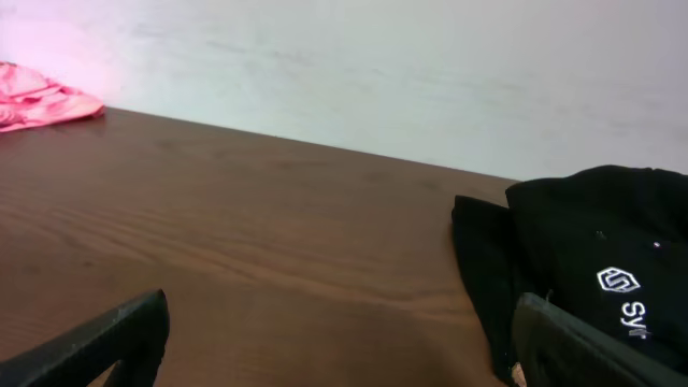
1. Report the distance the small white hexagon logo seen at 618,282 lies ahead of the fingertips along the gripper's heading.
A. 12 centimetres
B. 24 centimetres
C. 46 centimetres
D. 6 centimetres
A
2. If the gripper were to line up with the small white hexagon logo seen at 618,282, would it shift left or right?
A. left
B. right
B
